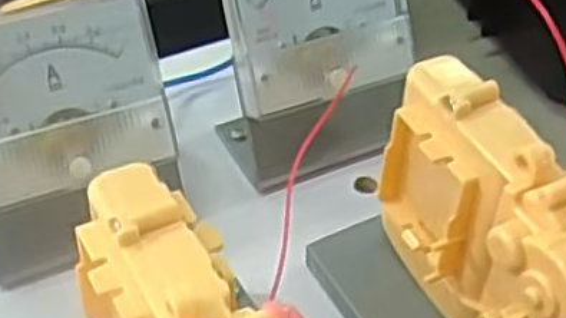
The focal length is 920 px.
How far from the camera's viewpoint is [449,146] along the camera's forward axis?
0.252 metres

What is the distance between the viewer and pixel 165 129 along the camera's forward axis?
0.971ft

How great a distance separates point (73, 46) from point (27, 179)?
0.043m

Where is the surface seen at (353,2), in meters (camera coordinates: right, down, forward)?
(0.025, -0.055, 0.322)

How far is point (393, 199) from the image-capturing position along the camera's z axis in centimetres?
29.0

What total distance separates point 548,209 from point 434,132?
0.044 metres

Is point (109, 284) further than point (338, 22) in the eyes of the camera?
No

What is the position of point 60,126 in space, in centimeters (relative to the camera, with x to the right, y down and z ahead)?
(-6.8, -1.0, 28.3)

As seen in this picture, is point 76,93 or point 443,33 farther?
point 443,33

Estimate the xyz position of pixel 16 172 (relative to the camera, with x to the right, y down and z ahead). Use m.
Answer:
(-0.080, 0.004, 0.279)

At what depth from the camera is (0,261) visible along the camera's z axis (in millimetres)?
293

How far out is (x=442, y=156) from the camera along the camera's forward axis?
0.827ft

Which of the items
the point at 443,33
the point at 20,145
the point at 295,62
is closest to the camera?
the point at 20,145

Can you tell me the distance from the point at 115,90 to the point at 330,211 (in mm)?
85

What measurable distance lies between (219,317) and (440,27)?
0.345 m

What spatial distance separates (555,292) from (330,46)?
133 millimetres

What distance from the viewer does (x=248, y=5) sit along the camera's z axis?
305 millimetres

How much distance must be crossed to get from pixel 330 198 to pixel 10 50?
0.388 feet

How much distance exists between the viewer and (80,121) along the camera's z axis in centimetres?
28.7

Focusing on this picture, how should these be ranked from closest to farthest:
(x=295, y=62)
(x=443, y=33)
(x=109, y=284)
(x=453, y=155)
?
(x=109, y=284) → (x=453, y=155) → (x=295, y=62) → (x=443, y=33)

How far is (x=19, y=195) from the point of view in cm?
28.1

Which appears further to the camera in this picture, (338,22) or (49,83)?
(338,22)

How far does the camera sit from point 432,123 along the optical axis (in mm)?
257
